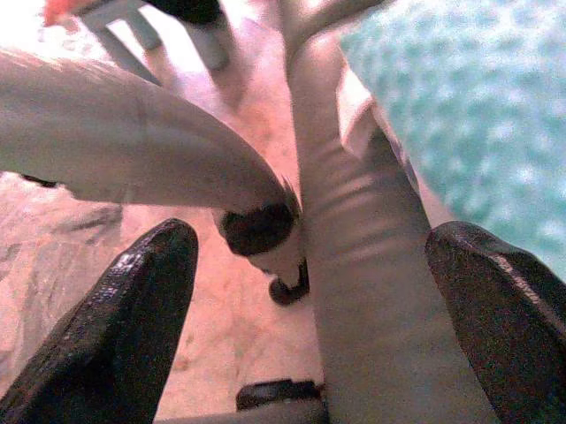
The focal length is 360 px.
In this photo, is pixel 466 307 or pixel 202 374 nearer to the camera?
pixel 466 307

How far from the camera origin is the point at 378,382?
0.780 feet

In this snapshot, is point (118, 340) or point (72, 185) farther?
point (72, 185)

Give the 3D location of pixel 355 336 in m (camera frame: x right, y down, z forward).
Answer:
(0.053, 0.092, 0.260)

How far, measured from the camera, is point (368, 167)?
0.296 metres

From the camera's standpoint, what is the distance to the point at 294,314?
757 millimetres

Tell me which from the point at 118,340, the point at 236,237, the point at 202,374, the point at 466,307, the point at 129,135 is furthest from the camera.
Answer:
the point at 202,374

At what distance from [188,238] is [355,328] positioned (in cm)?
20.3

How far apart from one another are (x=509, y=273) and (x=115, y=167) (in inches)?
10.48

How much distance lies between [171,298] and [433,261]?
7.0cm

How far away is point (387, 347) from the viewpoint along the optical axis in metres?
0.241

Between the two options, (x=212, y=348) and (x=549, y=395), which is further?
(x=212, y=348)

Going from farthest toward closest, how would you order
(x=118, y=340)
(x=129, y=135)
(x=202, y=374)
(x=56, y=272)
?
1. (x=56, y=272)
2. (x=202, y=374)
3. (x=129, y=135)
4. (x=118, y=340)

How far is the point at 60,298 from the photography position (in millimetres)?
941

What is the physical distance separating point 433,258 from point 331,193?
21.5cm

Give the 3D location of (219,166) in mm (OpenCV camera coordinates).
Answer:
(-58, -40, 335)

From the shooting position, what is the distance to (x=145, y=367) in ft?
0.226

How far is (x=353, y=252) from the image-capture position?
28.2 centimetres

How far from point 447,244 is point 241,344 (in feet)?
2.431

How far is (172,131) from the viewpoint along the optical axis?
0.288 m

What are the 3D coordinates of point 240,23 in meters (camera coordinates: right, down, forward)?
(-0.139, -0.629, 1.205)

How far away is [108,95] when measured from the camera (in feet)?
0.825

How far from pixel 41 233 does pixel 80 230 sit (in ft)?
0.609
